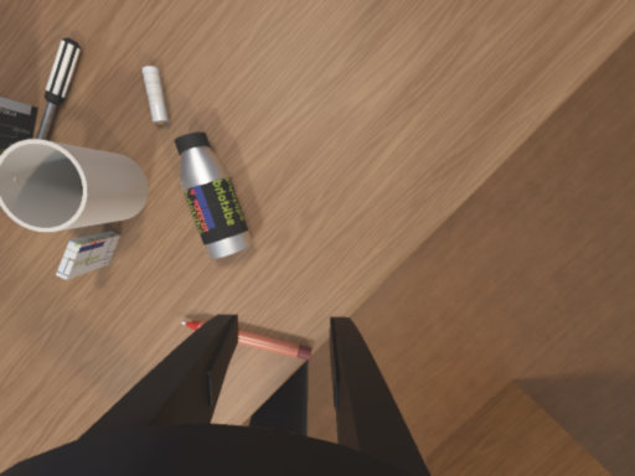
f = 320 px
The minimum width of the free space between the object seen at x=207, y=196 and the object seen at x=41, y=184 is 4.3 cm.
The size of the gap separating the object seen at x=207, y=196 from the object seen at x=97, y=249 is 8.9 cm.
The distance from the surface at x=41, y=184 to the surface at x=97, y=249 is 7.1 cm.
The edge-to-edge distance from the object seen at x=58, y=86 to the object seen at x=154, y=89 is 6.1 cm.
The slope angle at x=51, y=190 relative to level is 90°.
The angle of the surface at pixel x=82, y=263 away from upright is 0°.
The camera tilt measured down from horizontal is 81°.
